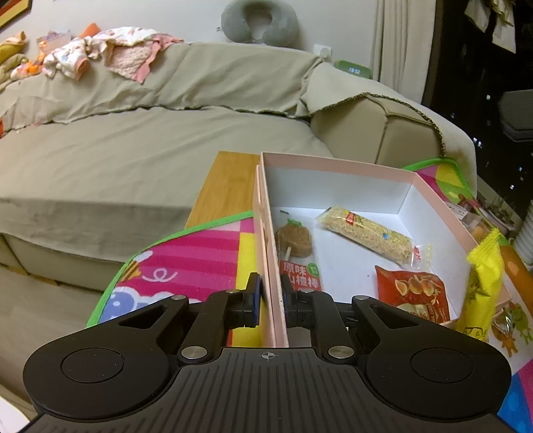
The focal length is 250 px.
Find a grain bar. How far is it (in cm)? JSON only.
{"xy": [366, 236], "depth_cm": 24.0}
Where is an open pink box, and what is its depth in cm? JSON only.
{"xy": [333, 163], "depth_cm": 25.0}
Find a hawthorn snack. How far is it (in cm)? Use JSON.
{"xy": [296, 253], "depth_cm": 22.2}
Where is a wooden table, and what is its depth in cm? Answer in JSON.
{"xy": [226, 180], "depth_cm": 34.3}
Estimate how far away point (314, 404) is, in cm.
4.0
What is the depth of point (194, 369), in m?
0.052
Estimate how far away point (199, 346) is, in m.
0.061
